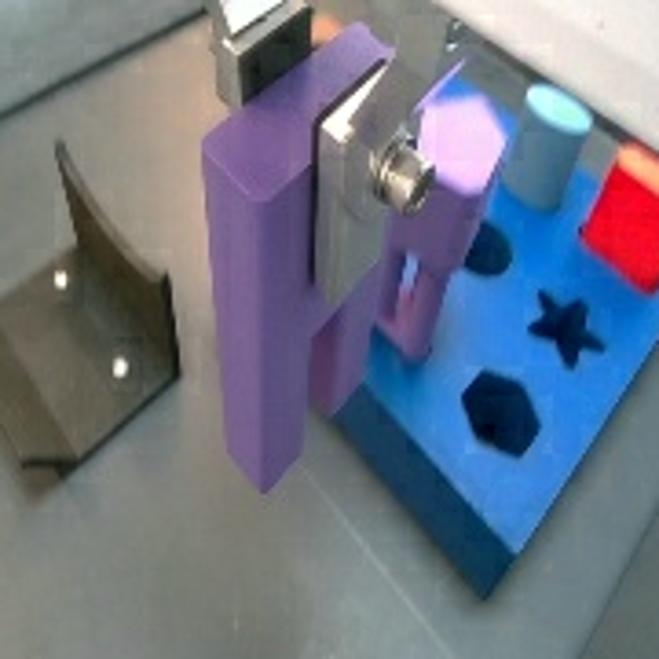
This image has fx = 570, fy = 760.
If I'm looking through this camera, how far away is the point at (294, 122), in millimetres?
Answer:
132
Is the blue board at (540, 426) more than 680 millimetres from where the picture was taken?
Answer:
No.
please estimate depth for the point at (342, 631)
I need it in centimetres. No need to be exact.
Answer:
31
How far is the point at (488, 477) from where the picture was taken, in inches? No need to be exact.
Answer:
12
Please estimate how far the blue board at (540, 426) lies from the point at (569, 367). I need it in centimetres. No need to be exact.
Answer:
4
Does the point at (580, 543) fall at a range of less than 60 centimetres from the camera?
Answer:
Yes.
